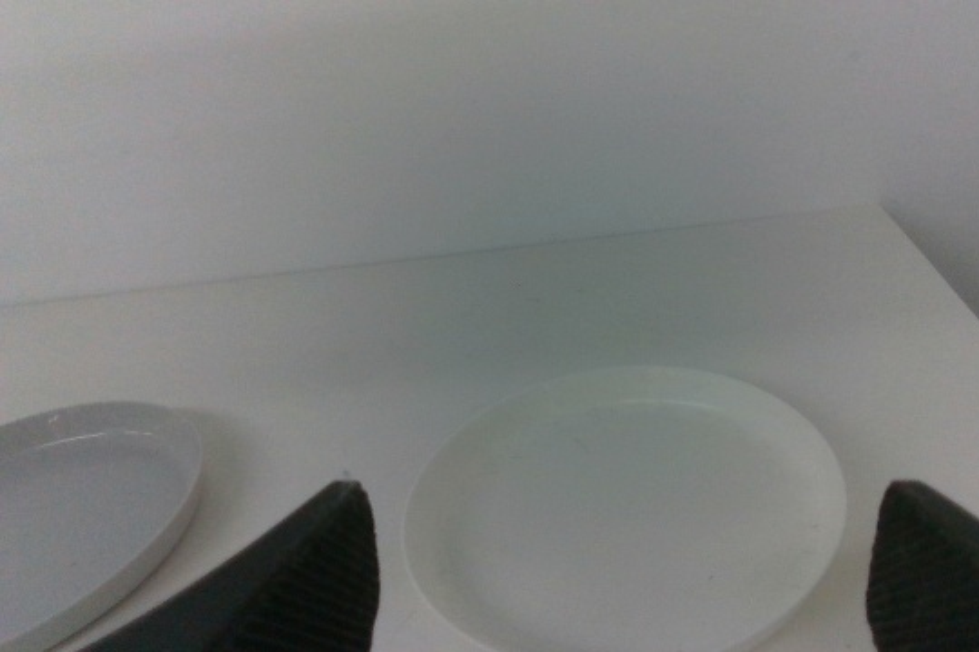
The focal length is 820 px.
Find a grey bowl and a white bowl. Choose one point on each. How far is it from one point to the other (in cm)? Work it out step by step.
Grey bowl: at (82, 508), depth ≈ 41.1 cm
White bowl: at (624, 508), depth ≈ 36.3 cm
Offset in the image plane ≈ 26.8 cm
Depth offset = 41.1 - 36.3 = 4.8 cm
Straight-line distance = √(offset in the image plane² + depth offset²) = √(26.8² + 4.8²) = 27.2 cm
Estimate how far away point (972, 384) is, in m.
0.42
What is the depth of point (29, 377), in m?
0.56
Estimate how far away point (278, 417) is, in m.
0.47
